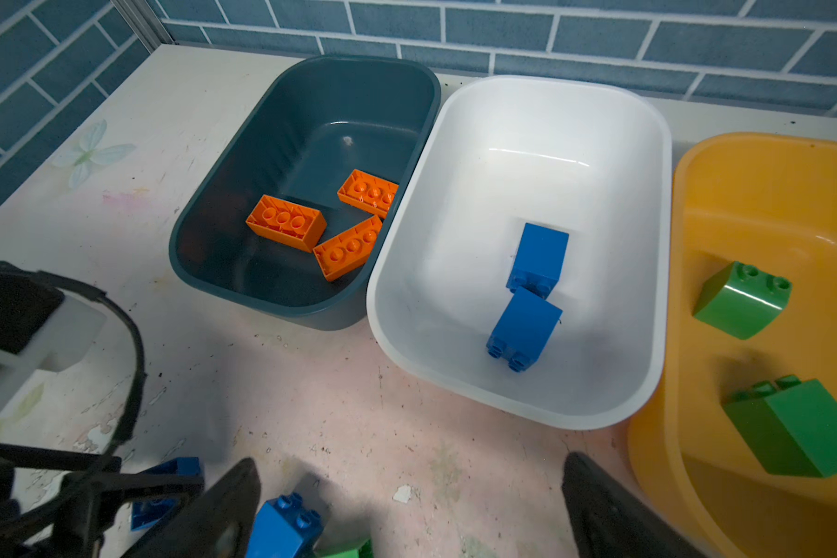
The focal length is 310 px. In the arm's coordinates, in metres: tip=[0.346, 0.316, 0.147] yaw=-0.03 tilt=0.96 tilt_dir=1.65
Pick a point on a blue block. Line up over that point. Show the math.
Blue block: pixel (528, 320)
Spot straight below the gripper: (434, 469)
Offset right in the image ≈ 0.068 m
Offset up in the image ≈ 0.081 m
Image right, in the arm's axes = (cos(yaw), sin(yaw)) = (cos(-0.03), sin(-0.03)) = (1.000, -0.030)
Image up, in the arm's axes = (-sin(yaw), cos(yaw)) = (0.030, 1.000)
Move = offset right * image right + offset up * image up = 0.068 * (1.000, -0.030) + 0.081 * (0.030, 1.000) = (0.070, 0.079) m
Goal = tip + move = (0.346, 0.316) + (0.070, 0.079) = (0.416, 0.395) m
Length of the move = sqrt(0.070^2 + 0.079^2) = 0.106 m
Already lined up (within 0.02 m)? 0.106 >= 0.02, so no
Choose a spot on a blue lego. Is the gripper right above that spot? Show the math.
Blue lego: pixel (286, 531)
Spot straight below the gripper: (434, 469)
Offset right in the image ≈ -0.084 m
Offset up in the image ≈ -0.029 m
Image right, in the arm's axes = (cos(yaw), sin(yaw)) = (cos(-0.03), sin(-0.03)) = (1.000, -0.030)
Image up, in the arm's axes = (-sin(yaw), cos(yaw)) = (0.030, 1.000)
Move = offset right * image right + offset up * image up = -0.084 * (1.000, -0.030) + (-0.029) * (0.030, 1.000) = (-0.085, -0.026) m
Goal = tip + move = (0.346, 0.316) + (-0.085, -0.026) = (0.261, 0.290) m
Length of the move = sqrt((-0.085)^2 + (-0.026)^2) = 0.089 m
Lined up (within 0.02 m)? 0.089 >= 0.02, so no
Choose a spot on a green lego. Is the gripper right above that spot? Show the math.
Green lego: pixel (745, 297)
Spot straight below the gripper: (434, 469)
Offset right in the image ≈ 0.206 m
Offset up in the image ≈ 0.091 m
Image right, in the arm's axes = (cos(yaw), sin(yaw)) = (cos(-0.03), sin(-0.03)) = (1.000, -0.030)
Image up, in the arm's axes = (-sin(yaw), cos(yaw)) = (0.030, 1.000)
Move = offset right * image right + offset up * image up = 0.206 * (1.000, -0.030) + 0.091 * (0.030, 1.000) = (0.209, 0.085) m
Goal = tip + move = (0.346, 0.316) + (0.209, 0.085) = (0.555, 0.401) m
Length of the move = sqrt(0.209^2 + 0.085^2) = 0.226 m
Lined up (within 0.02 m)? 0.226 >= 0.02, so no
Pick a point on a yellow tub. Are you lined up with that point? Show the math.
Yellow tub: pixel (758, 187)
Spot straight below the gripper: (434, 469)
Offset right in the image ≈ 0.244 m
Offset up in the image ≈ 0.169 m
Image right, in the arm's axes = (cos(yaw), sin(yaw)) = (cos(-0.03), sin(-0.03)) = (1.000, -0.030)
Image up, in the arm's axes = (-sin(yaw), cos(yaw)) = (0.030, 1.000)
Move = offset right * image right + offset up * image up = 0.244 * (1.000, -0.030) + 0.169 * (0.030, 1.000) = (0.249, 0.162) m
Goal = tip + move = (0.346, 0.316) + (0.249, 0.162) = (0.595, 0.478) m
Length of the move = sqrt(0.249^2 + 0.162^2) = 0.297 m
Lined up (within 0.02 m)? 0.297 >= 0.02, so no
